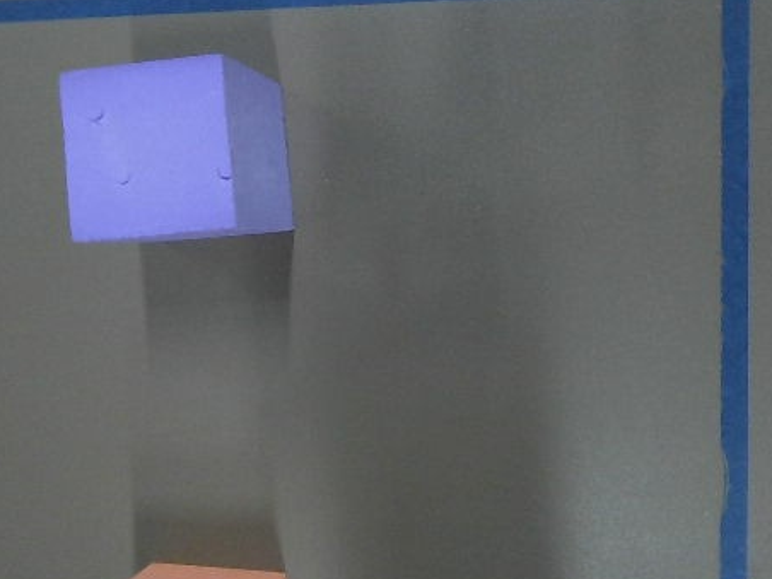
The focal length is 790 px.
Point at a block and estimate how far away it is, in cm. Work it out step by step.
Position in the image: (176, 154)
Edges: (64, 157), (284, 140)
Span in the image = sqrt((284 - 64)**2 + (157 - 140)**2) = 221 px
Real span ~ 8.1 cm
Distance = focal length * real span / span in the image = 790 * 8.1 / 221 = 29.0 cm
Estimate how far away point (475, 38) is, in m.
0.32
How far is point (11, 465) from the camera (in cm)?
34.9
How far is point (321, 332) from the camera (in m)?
0.33
